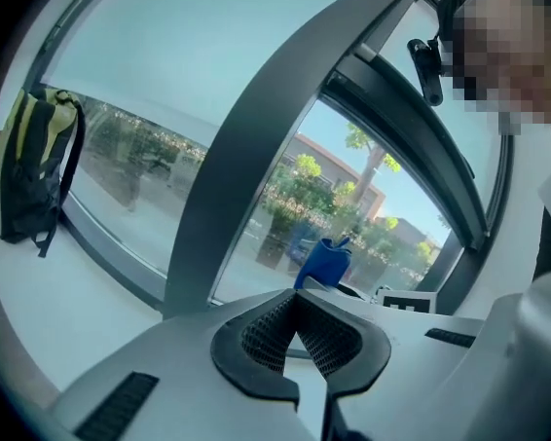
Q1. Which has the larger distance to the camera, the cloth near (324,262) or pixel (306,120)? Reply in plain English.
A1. Pixel (306,120) is deeper.

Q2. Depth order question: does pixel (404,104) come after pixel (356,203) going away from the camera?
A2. no

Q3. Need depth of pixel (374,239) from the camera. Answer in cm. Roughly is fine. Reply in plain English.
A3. I'd say 40 centimeters.

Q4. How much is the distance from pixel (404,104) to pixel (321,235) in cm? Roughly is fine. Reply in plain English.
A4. ~37 centimeters

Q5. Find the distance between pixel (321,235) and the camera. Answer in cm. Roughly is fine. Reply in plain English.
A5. 38 centimeters.

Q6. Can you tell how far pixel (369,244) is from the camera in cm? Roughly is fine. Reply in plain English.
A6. Around 41 centimeters.

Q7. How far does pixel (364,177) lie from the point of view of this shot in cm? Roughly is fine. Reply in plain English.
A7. Looks like 34 centimeters.

